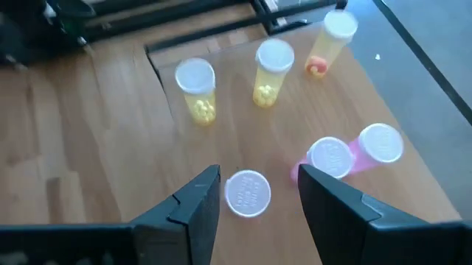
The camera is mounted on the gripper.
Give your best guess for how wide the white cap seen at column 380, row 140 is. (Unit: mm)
For the white cap seen at column 380, row 140, the width is 26 mm.

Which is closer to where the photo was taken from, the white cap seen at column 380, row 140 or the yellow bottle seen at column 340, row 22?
Of the white cap seen at column 380, row 140 and the yellow bottle seen at column 340, row 22, nearest the camera position is the white cap.

